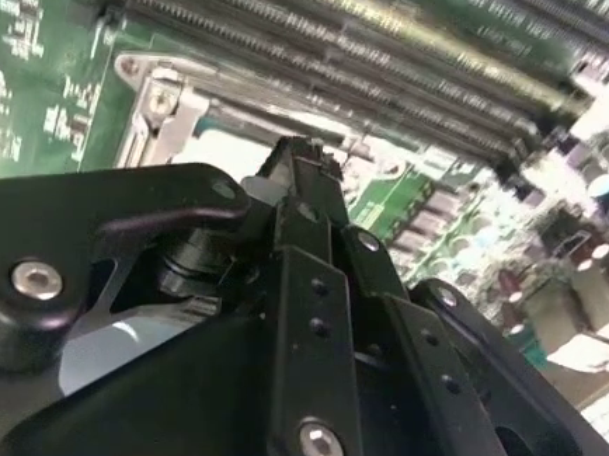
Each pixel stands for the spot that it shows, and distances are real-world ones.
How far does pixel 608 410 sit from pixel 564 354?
2.8 cm

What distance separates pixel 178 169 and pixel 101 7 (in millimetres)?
67

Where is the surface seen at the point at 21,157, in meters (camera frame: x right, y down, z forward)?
(-0.101, -0.025, 0.191)

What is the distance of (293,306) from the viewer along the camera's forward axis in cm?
8.4

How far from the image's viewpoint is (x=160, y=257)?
4.11 inches

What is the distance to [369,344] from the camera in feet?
0.330

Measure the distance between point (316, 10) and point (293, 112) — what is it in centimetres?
3.4

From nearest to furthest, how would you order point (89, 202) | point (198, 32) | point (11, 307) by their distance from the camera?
point (11, 307) < point (89, 202) < point (198, 32)

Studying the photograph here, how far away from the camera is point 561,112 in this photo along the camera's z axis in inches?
6.93

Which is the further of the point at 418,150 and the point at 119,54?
the point at 418,150

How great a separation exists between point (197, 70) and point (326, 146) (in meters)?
0.048

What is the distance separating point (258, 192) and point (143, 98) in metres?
0.068

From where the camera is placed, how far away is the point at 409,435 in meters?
0.080

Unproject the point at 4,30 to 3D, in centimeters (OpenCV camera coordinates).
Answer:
(-9.1, -6.0, 15.9)

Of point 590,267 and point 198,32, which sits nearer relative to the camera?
point 198,32

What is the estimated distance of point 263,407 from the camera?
0.068m

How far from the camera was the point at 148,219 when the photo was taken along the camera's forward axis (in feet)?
0.296

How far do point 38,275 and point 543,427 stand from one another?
82 millimetres

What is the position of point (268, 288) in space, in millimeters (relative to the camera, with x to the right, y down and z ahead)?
(-6, 10, 93)

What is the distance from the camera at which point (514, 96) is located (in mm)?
176

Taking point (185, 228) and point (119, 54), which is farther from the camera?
point (119, 54)

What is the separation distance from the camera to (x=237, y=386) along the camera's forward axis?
0.075 metres

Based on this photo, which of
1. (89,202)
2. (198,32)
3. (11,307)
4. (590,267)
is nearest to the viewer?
(11,307)
